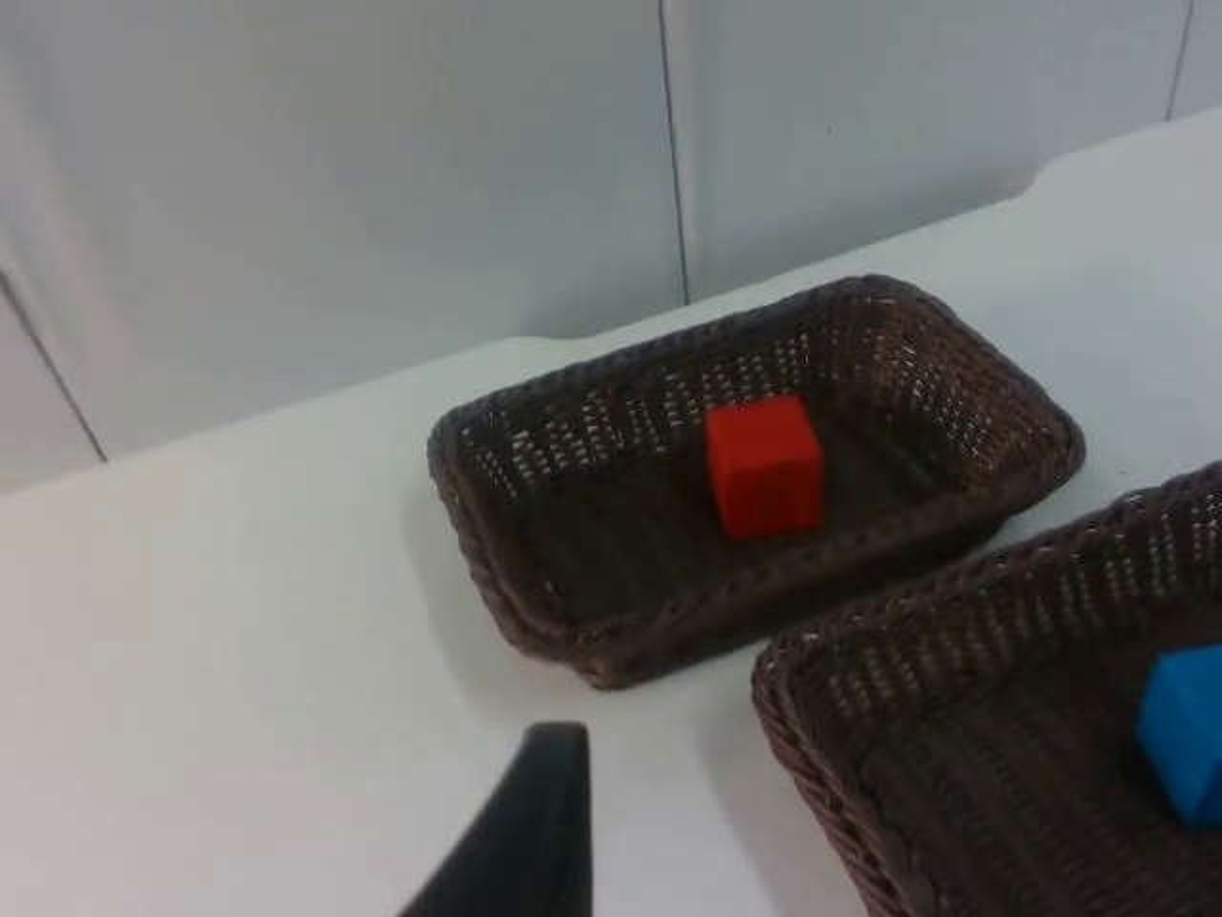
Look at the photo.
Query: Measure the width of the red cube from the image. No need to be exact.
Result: approx. 6cm
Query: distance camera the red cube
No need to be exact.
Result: approx. 57cm
